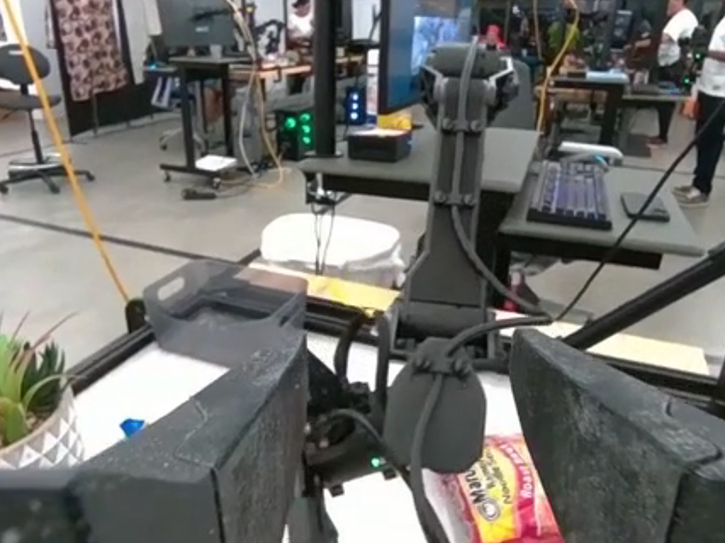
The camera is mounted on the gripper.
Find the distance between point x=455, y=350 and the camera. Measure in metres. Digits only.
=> 0.34
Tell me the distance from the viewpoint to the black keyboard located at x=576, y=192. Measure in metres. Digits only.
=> 1.17
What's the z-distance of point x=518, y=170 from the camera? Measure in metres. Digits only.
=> 1.11
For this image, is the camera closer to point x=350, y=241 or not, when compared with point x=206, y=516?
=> Nope.
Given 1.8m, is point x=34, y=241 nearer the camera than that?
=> Nope.
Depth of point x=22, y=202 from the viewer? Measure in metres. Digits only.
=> 3.96
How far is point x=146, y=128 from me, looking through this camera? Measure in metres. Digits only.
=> 6.05
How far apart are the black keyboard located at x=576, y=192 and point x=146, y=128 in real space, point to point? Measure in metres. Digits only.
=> 5.81
